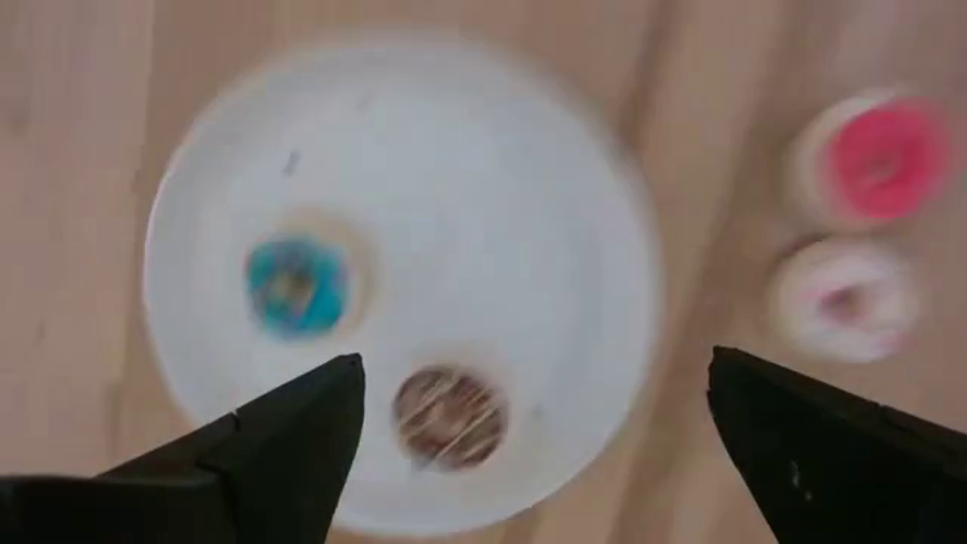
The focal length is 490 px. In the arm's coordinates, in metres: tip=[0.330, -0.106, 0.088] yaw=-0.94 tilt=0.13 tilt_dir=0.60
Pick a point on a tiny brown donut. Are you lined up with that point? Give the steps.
Tiny brown donut: at (449, 416)
Where the gripper would land: (512, 274)
Error right in the picture: about -0.026 m
Error up in the picture: about -0.060 m
Picture right, in the arm's axes = (cos(yaw), sin(yaw)) = (cos(-0.94), sin(-0.94)) = (0.590, -0.808)
Picture up, in the arm's axes = (-sin(yaw), cos(yaw)) = (0.808, 0.590)
Move = error right * picture right + error up * picture up = -0.026 * (0.590, -0.808) + (-0.060) * (0.808, 0.590) = (-0.064, -0.014) m
Goal = tip + move = (0.330, -0.106) + (-0.064, -0.014) = (0.266, -0.120) m
Distance to move = sqrt((-0.064)^2 + (-0.014)^2) = 0.066 m
Lined up (within 0.02 m)? 0.066 >= 0.02, so no
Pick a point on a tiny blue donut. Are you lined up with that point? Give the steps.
Tiny blue donut: at (295, 284)
Where the gripper would land: (512, 274)
Error right in the picture: about -0.089 m
Error up in the picture: about -0.003 m
Picture right, in the arm's axes = (cos(yaw), sin(yaw)) = (cos(-0.94), sin(-0.94)) = (0.590, -0.808)
Picture up, in the arm's axes = (-sin(yaw), cos(yaw)) = (0.808, 0.590)
Move = error right * picture right + error up * picture up = -0.089 * (0.590, -0.808) + (-0.003) * (0.808, 0.590) = (-0.055, 0.070) m
Goal = tip + move = (0.330, -0.106) + (-0.055, 0.070) = (0.275, -0.036) m
Distance to move = sqrt((-0.055)^2 + 0.070^2) = 0.089 m
Lined up (within 0.02 m)? 0.089 >= 0.02, so no
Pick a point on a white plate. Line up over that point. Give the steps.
White plate: at (559, 227)
Where the gripper would land: (512, 274)
Error right in the picture: about 0.018 m
Error up in the picture: about 0.020 m
Picture right, in the arm's axes = (cos(yaw), sin(yaw)) = (cos(-0.94), sin(-0.94)) = (0.590, -0.808)
Picture up, in the arm's axes = (-sin(yaw), cos(yaw)) = (0.808, 0.590)
Move = error right * picture right + error up * picture up = 0.018 * (0.590, -0.808) + 0.020 * (0.808, 0.590) = (0.027, -0.003) m
Goal = tip + move = (0.330, -0.106) + (0.027, -0.003) = (0.357, -0.109) m
Distance to move = sqrt(0.027^2 + (-0.003)^2) = 0.027 m
Lined up to begin with (within 0.02 m)? 0.027 >= 0.02, so no
